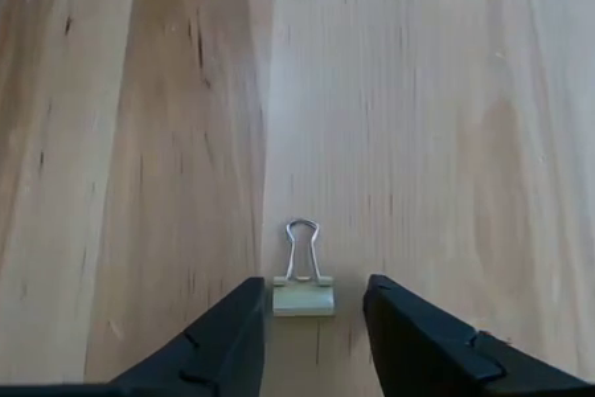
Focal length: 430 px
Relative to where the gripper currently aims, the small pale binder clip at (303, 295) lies 0.5 cm to the left and 0.2 cm up.
